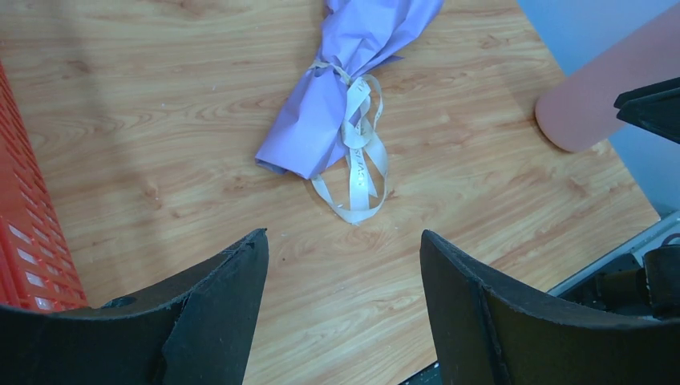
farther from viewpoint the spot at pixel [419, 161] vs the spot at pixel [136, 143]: the spot at pixel [419, 161]
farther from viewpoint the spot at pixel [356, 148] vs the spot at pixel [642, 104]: the spot at pixel [356, 148]
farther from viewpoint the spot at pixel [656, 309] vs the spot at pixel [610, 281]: the spot at pixel [610, 281]
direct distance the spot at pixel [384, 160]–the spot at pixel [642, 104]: 11.1 inches
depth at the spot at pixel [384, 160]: 18.6 inches
